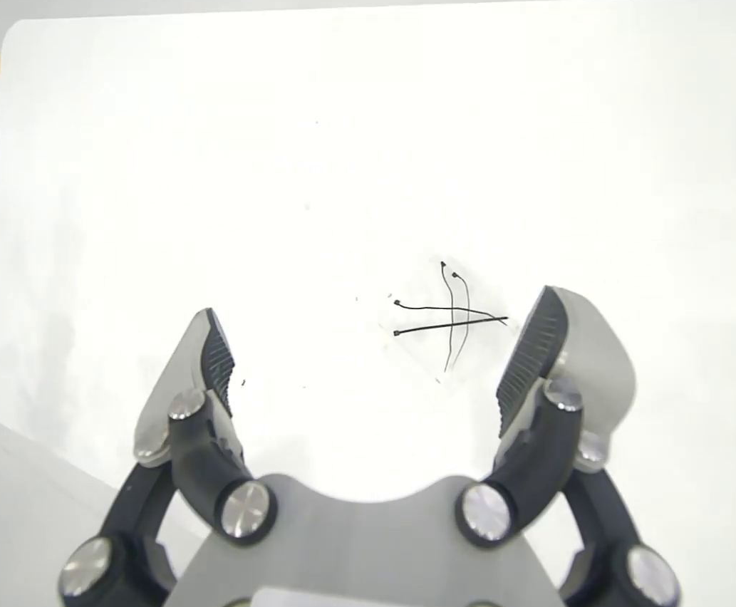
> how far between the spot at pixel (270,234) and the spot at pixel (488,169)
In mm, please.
Close to 212 mm.
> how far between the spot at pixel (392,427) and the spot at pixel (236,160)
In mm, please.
Close to 309 mm.
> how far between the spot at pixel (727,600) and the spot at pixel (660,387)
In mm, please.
Close to 164 mm.
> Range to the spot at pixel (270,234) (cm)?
That's 32.0 cm.
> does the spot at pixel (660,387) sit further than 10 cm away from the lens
yep
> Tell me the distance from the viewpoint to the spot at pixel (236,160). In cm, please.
32.0 cm from the camera.
